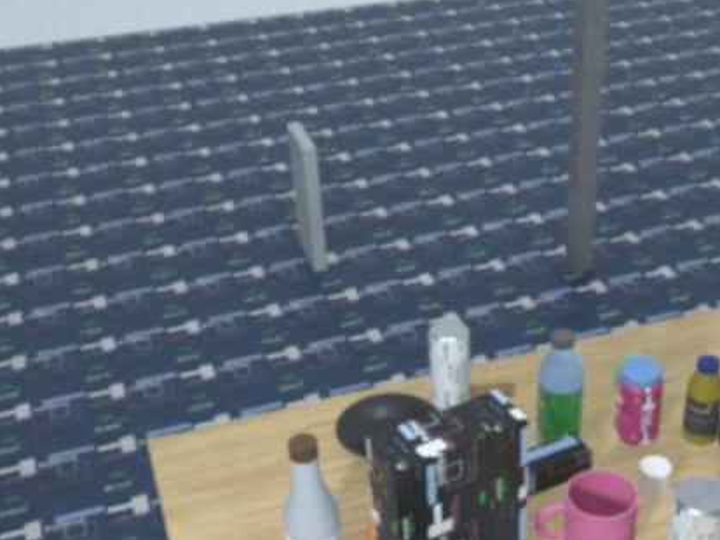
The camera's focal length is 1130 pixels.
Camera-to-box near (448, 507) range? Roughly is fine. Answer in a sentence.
The camera is 1.2 m from the box near (448, 507).
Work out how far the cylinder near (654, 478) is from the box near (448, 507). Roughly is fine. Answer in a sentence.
That's roughly 0.3 m.
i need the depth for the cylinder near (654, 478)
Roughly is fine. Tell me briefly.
Roughly 1.4 m.
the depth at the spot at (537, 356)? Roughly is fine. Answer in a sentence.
It's about 1.7 m away.
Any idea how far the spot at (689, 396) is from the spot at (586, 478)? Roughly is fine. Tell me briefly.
Around 0.2 m, point to point.
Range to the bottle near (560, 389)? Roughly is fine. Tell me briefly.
Estimated at 1.4 m.
